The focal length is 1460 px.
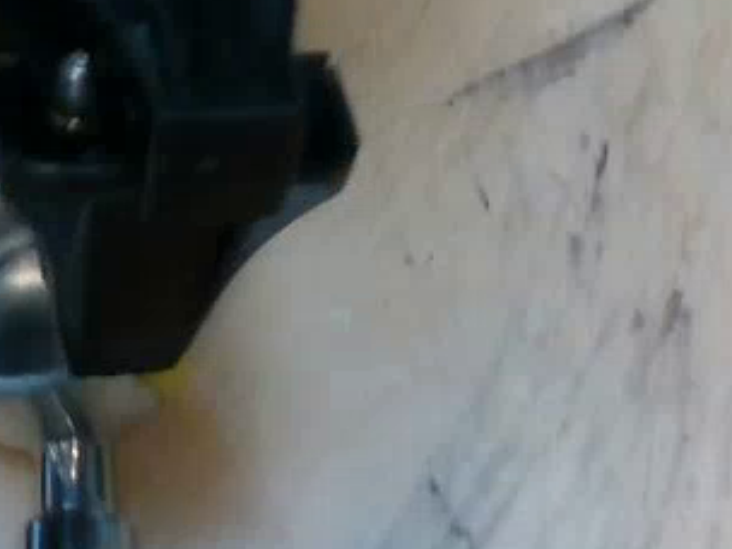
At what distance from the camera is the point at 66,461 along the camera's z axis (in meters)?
0.31

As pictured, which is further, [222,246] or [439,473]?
[439,473]

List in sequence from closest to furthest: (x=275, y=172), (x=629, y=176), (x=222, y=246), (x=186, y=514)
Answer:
(x=275, y=172) < (x=222, y=246) < (x=186, y=514) < (x=629, y=176)

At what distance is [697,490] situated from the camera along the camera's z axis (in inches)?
13.27

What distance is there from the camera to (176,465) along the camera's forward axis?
1.094ft

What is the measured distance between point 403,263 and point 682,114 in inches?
3.42

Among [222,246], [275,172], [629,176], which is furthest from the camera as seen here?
[629,176]

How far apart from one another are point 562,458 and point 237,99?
17.5 cm

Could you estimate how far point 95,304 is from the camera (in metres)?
0.24

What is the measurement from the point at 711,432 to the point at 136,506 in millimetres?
134

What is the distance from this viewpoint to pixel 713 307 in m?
0.36

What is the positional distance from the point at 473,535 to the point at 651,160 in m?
0.11

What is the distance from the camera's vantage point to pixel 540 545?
0.33 meters

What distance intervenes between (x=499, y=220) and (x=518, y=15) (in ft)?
0.22

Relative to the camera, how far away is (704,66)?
0.40m

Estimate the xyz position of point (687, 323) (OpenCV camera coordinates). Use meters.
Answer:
(0.077, 0.012, 0.359)

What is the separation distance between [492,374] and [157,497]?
0.09 metres

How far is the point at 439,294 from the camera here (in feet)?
1.18

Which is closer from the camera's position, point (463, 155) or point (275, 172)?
point (275, 172)

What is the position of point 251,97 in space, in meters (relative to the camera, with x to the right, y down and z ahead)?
(-0.015, -0.023, 0.190)

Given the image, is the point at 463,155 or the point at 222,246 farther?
the point at 463,155

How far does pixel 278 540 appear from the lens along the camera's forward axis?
32.6 centimetres

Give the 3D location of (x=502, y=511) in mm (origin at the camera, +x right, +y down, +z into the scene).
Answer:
(31, 54, 332)
